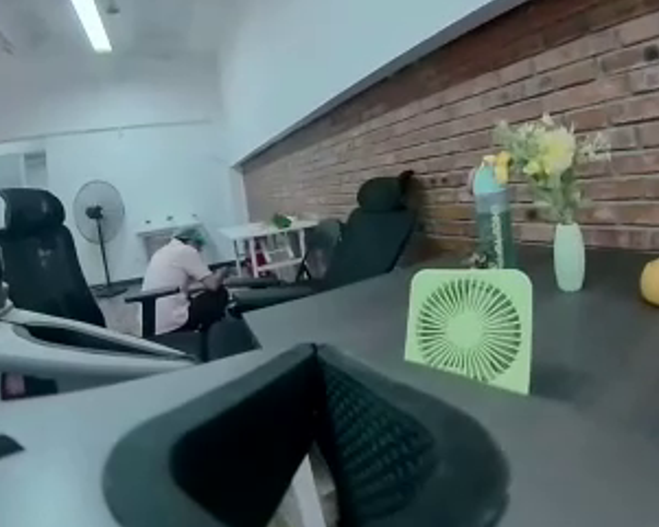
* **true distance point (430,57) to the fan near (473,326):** 3.5 feet
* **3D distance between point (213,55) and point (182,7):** 4.0 feet
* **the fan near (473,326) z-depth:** 1.1 feet
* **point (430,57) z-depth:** 3.4 feet
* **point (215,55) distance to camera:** 12.8 feet
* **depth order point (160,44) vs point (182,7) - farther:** point (160,44)
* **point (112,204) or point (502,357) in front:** point (502,357)
